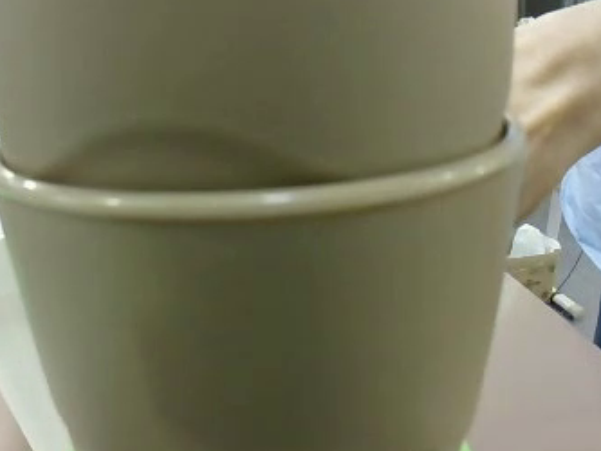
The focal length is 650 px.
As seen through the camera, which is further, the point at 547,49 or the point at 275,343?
the point at 547,49

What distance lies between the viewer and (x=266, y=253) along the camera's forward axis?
0.203 feet

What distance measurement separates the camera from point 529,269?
7.968ft

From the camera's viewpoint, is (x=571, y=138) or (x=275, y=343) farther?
(x=571, y=138)

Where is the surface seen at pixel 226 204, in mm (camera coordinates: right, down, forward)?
(-7, -2, 60)

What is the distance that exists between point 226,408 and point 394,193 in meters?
0.030

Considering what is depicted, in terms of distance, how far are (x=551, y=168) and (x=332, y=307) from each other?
22.3cm

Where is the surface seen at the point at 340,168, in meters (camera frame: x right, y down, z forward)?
(0.004, -0.005, 0.061)

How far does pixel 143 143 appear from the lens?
59 millimetres

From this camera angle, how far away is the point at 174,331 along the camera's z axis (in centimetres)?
6.6

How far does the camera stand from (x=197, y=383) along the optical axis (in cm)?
6.9

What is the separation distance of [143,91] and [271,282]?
22mm

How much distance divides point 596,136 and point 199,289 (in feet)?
0.816

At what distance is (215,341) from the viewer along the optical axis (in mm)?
66

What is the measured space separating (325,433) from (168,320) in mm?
23

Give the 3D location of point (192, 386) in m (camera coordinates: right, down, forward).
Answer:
(-0.012, 0.018, 0.069)

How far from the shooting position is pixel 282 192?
0.061 metres

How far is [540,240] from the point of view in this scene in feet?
8.303

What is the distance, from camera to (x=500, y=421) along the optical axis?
1.519 ft
